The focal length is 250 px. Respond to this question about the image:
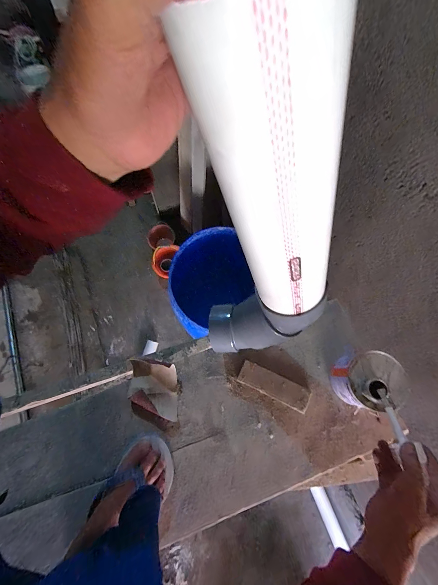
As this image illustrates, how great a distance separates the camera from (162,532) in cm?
46.0

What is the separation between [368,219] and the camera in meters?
0.779

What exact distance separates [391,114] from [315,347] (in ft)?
1.908

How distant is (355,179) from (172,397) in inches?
31.05

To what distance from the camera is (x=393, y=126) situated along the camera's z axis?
61.7 cm

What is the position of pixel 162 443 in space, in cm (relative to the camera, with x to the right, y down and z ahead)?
(-11.0, 29.3, 49.4)

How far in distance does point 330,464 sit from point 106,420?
1.460ft

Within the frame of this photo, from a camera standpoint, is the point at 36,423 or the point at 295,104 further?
the point at 36,423

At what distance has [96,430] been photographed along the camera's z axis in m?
0.514

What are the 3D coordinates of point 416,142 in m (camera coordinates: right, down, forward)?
(0.451, -0.341, 0.581)

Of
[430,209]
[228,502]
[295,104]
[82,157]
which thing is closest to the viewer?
[295,104]

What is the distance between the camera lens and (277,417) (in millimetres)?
509

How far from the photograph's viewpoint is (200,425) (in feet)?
1.680

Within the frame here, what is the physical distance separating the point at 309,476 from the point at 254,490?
0.344 feet

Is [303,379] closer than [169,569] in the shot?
Yes

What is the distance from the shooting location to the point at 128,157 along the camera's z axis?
150 mm

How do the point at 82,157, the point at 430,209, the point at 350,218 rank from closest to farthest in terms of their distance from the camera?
the point at 82,157
the point at 430,209
the point at 350,218

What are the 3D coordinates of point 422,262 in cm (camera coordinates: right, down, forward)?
(52.6, -7.7, 65.7)

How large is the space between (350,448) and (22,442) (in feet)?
2.131

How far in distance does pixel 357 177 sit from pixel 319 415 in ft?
2.184

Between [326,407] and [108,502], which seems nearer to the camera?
[108,502]

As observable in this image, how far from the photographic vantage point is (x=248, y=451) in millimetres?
496

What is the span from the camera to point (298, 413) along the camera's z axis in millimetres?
507
